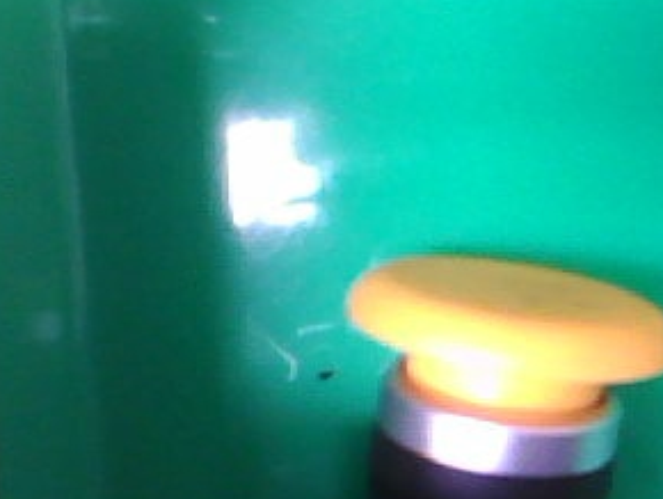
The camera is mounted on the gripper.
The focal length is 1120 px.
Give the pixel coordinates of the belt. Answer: not in view
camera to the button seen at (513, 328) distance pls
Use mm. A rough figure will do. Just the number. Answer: 118
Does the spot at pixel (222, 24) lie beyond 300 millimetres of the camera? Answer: no
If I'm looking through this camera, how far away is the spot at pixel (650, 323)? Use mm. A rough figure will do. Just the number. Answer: 127
